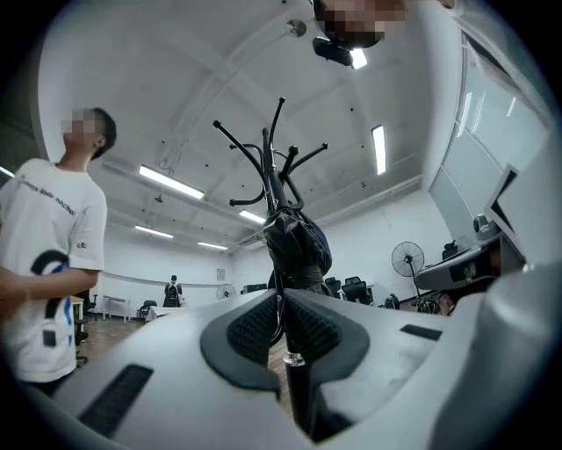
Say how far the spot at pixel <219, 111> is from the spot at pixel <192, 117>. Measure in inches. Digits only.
19.0
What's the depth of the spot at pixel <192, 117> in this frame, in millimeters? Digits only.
1689
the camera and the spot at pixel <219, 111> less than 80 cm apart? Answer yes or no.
no
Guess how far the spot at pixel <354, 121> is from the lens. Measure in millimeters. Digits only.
2299
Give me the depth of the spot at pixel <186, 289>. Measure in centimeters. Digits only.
467.9
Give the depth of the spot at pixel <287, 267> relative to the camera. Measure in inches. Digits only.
7.4
